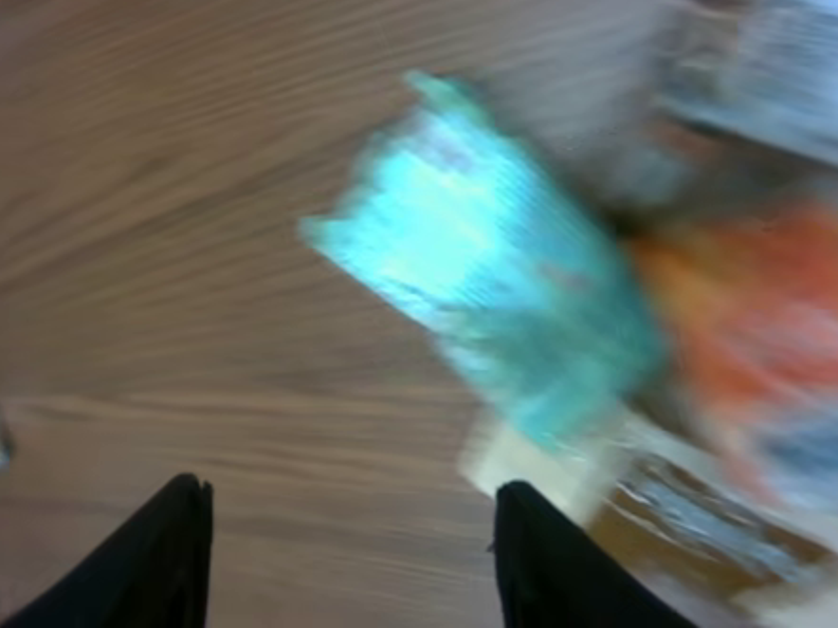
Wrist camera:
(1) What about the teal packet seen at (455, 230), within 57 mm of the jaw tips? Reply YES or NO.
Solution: NO.
